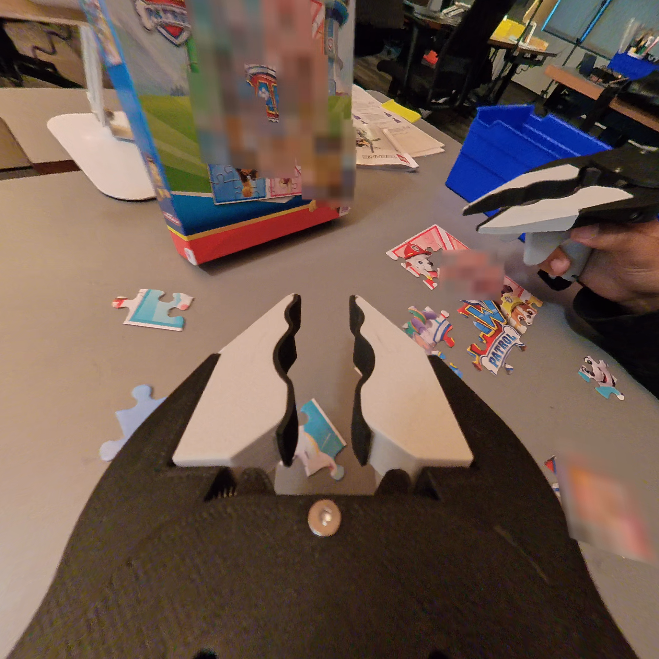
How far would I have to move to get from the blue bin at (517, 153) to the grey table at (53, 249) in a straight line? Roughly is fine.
51 cm
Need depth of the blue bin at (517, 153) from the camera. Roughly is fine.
36 cm
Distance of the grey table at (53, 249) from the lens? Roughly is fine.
21 cm
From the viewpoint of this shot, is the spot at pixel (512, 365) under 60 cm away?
yes
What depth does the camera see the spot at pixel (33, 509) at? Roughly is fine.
13 cm
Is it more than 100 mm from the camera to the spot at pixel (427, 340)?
yes
